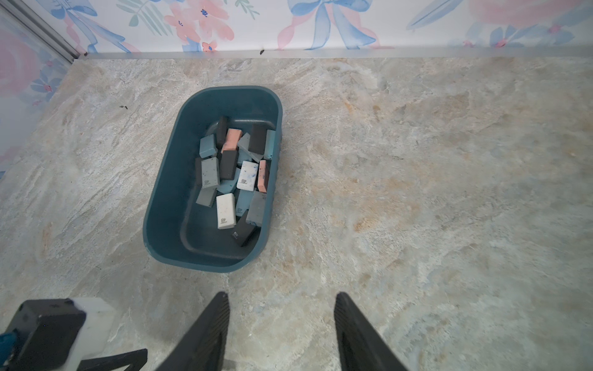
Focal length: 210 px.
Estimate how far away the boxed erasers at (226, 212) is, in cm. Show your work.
True size: about 4.7 cm
Endpoints: (225, 194), (227, 228)
Size in pixels = sqrt((227 - 225)^2 + (228 - 194)^2) = 34 px
Distance from the camera = focal length * true size / size in pixels = 210 * 4.7 / 34 = 29.0 cm
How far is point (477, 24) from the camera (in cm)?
33.6
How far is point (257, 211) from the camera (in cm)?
27.9
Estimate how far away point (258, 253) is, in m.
0.236
